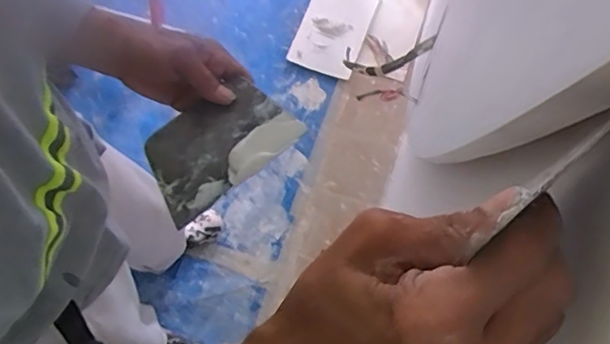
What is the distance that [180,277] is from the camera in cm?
148.0

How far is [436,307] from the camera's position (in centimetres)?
18.2

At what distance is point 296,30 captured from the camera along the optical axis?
1853 millimetres

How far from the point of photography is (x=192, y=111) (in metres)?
0.529

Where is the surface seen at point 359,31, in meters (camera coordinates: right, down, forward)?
(0.183, -0.472, 1.841)

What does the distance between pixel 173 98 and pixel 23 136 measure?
188mm

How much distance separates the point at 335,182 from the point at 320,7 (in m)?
0.651

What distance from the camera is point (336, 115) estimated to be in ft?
5.643

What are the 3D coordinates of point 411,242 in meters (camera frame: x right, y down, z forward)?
(0.042, 0.028, 0.216)

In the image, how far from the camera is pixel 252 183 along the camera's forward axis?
1.612 m

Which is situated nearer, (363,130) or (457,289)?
(457,289)

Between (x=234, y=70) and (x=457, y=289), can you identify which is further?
(x=234, y=70)

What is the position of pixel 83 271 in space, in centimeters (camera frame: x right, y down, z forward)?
(-20.6, 9.2, 51.1)

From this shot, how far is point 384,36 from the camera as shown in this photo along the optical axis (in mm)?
1869

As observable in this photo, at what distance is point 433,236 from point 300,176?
1.418 metres

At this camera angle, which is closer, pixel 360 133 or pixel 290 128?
pixel 290 128

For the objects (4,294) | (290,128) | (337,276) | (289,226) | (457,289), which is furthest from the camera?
(289,226)

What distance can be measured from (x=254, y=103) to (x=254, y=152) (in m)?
0.054

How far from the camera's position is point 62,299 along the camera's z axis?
1.615 feet

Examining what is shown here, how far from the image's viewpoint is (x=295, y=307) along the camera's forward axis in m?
0.227

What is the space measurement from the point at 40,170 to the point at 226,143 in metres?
0.165

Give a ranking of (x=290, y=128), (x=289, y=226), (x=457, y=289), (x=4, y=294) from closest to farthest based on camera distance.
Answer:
1. (x=457, y=289)
2. (x=4, y=294)
3. (x=290, y=128)
4. (x=289, y=226)

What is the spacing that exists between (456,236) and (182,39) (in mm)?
352
